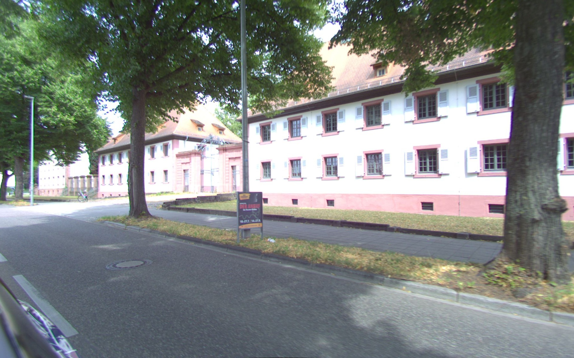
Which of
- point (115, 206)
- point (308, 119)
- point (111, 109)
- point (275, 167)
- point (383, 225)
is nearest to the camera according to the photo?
point (383, 225)

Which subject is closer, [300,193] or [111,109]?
[111,109]

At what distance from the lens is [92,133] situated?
1109 inches

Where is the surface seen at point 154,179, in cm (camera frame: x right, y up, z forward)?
(-1560, -20, 3619)

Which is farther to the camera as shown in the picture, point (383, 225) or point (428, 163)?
point (428, 163)

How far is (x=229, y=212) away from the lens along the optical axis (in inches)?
522

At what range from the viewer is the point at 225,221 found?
10628mm

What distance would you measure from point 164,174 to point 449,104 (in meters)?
30.0

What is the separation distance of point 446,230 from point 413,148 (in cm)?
1005

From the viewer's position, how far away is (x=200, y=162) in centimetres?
3145

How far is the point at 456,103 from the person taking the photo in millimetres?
15549

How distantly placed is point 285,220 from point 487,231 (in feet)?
20.0

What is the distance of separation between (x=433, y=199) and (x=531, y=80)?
1338 cm

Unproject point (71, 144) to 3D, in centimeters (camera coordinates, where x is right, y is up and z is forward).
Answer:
(-2138, 330, 3021)

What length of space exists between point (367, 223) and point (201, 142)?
30277 mm

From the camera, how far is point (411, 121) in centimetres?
1693

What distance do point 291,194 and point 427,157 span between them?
9.65 meters

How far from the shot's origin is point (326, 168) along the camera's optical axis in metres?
20.8

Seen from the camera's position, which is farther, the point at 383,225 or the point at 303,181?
the point at 303,181

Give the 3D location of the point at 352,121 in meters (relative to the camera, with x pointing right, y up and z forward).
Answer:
(4.54, 3.57, 19.29)

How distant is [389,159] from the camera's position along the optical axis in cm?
1767

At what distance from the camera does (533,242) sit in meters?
6.55

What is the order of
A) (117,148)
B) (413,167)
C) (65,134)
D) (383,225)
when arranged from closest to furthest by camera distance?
(383,225) → (413,167) → (65,134) → (117,148)
